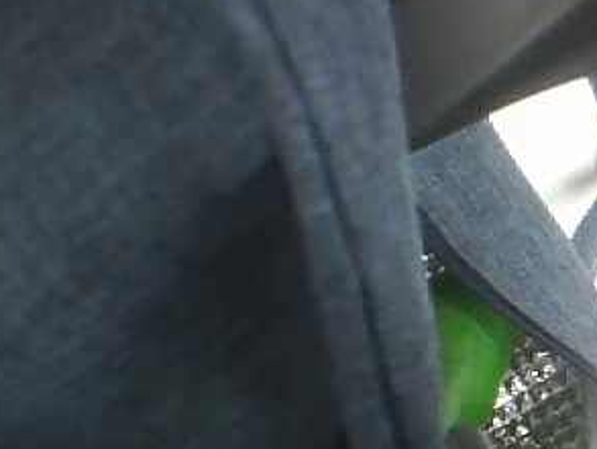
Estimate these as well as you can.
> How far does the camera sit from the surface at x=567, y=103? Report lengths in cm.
32.4
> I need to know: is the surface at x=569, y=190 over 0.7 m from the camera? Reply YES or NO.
NO
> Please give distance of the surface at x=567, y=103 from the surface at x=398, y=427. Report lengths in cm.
25.7
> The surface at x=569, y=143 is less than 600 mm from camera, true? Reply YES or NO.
YES
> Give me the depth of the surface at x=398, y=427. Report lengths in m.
0.087
